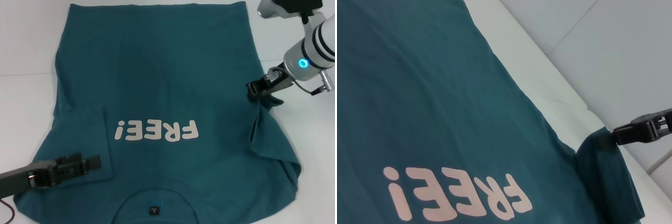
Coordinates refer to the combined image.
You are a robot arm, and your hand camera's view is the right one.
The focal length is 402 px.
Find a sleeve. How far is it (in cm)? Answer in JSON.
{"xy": [608, 184], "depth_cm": 52.9}
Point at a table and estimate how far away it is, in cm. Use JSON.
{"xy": [535, 84], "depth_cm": 77.6}
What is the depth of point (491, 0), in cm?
106.2
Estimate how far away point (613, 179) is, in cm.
52.8
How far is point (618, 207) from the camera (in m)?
0.514
